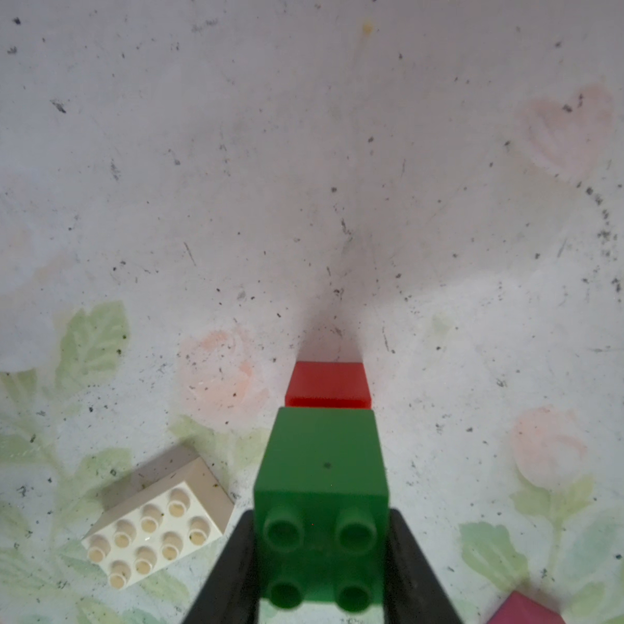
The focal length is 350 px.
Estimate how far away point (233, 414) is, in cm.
17.1
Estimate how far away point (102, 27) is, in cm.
13.7
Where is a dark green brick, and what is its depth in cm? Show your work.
Location: (322, 497)
Edges: (255, 507), (388, 511)
Apparent size = √((388 − 255)² + (511 − 507)²) = 133 px
Real size ≈ 3.1 cm
Depth = focal length × real size ÷ apparent size = 350 × 3.1 ÷ 133 = 8.2 cm
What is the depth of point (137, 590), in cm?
19.7
